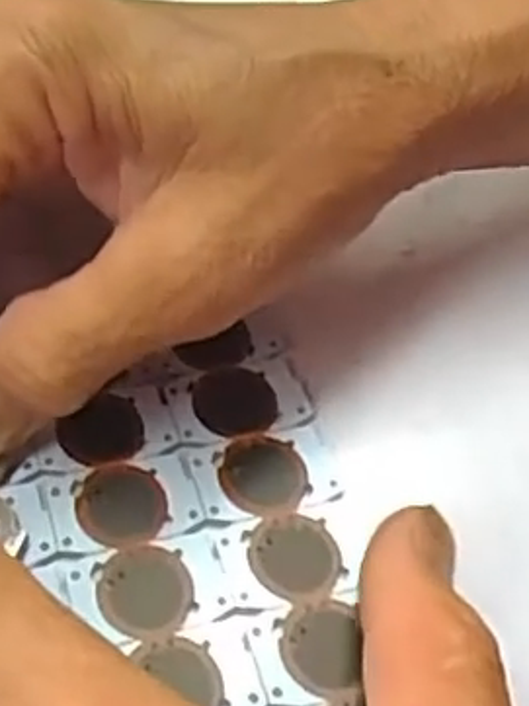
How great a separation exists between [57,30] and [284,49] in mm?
43

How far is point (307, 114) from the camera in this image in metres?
0.201

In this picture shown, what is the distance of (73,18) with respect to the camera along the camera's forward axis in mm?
189

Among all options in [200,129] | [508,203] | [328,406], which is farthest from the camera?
[508,203]

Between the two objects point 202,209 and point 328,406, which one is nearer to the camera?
point 202,209

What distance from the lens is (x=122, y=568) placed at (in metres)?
0.218

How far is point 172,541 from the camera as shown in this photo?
0.224 metres

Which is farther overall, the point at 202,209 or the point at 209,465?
the point at 209,465

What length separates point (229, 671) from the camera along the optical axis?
0.691 feet

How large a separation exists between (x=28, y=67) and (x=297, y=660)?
0.389 ft

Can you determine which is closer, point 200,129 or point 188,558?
point 200,129

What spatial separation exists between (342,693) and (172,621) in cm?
3.2

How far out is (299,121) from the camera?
200mm

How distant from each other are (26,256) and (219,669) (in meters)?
0.092

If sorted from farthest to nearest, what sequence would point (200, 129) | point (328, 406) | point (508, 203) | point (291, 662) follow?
point (508, 203)
point (328, 406)
point (291, 662)
point (200, 129)

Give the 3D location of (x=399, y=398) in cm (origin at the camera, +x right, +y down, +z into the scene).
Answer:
(2.9, 0.9, 25.5)

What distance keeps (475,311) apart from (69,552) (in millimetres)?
116

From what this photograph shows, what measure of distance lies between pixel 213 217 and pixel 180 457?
6.1 cm

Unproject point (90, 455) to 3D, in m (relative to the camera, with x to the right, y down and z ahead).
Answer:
(-0.036, 0.021, 0.231)

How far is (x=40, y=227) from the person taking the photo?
23.5 cm

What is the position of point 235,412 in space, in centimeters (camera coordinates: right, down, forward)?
(-0.7, 1.2, 24.3)

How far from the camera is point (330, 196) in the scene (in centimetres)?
20.5

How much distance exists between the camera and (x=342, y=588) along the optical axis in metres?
0.224
